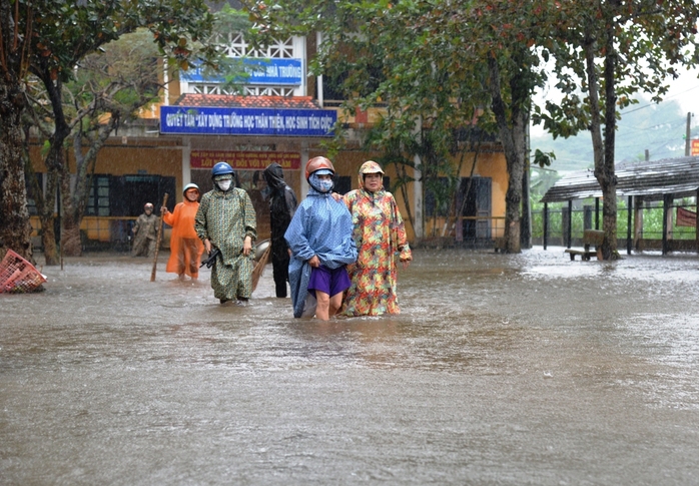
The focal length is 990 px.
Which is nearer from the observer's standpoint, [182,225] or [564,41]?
[182,225]

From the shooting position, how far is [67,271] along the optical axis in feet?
62.5

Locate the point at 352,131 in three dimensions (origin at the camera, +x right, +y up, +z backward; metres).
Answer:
(0.08, 3.35, -29.77)

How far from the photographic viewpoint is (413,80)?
2453cm

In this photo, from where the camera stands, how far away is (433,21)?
1870 cm

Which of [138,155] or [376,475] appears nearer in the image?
[376,475]

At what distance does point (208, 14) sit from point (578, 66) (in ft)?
38.8

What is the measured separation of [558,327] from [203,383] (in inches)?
157

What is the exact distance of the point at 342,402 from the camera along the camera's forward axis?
5.00m

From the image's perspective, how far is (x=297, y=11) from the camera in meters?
29.9

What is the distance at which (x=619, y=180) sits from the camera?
93.1 feet

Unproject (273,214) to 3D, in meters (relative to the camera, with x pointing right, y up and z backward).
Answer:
(-0.90, 0.33, -11.74)

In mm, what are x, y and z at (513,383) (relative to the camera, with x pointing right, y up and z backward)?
(932, -798, -5617)

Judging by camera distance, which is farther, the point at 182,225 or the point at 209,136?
the point at 209,136

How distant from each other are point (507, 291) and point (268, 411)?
874 centimetres

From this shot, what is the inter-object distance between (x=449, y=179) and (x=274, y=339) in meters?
23.6

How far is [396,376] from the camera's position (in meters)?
5.81

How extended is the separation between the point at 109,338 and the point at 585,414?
444 cm

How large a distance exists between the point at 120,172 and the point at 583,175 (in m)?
14.5

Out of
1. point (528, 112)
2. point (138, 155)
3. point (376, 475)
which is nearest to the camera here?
point (376, 475)

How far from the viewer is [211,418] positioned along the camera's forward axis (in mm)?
4641

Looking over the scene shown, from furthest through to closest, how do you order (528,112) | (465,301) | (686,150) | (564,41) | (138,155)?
(686,150)
(138,155)
(528,112)
(564,41)
(465,301)

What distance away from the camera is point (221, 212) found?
11.2 m
